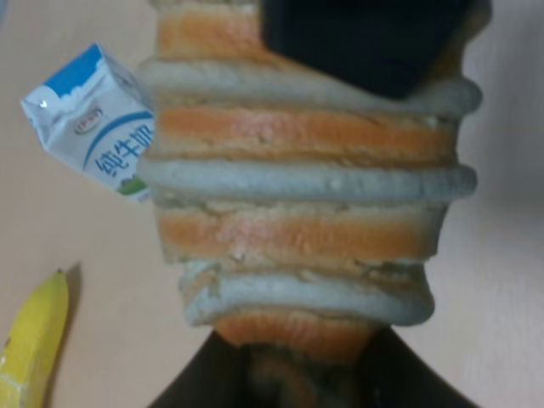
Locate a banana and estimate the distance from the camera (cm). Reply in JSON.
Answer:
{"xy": [34, 335], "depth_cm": 43.0}

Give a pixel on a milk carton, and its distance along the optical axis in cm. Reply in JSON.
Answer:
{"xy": [93, 119], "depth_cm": 33.0}

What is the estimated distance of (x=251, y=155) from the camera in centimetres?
8.5

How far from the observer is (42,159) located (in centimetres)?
52.6

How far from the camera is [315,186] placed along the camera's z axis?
8.2cm

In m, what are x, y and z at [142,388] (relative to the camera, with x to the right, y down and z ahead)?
(-0.104, 0.141, 0.404)

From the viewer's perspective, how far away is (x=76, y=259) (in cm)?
46.6

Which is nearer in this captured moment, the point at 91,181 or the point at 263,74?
the point at 263,74

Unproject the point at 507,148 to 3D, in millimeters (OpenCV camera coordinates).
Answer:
(153, -39, 347)

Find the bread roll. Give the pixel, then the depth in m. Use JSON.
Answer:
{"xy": [297, 187], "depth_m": 0.082}

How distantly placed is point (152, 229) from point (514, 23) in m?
0.324

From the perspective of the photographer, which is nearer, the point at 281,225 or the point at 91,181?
the point at 281,225

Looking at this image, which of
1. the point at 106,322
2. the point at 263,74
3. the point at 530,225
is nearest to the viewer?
the point at 263,74

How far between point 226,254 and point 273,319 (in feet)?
0.044

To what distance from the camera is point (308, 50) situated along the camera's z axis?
8.0cm

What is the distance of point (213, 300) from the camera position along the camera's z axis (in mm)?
88

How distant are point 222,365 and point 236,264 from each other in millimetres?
18

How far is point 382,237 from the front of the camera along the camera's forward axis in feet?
0.283

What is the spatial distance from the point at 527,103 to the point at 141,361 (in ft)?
1.120

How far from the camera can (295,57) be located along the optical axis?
81 millimetres
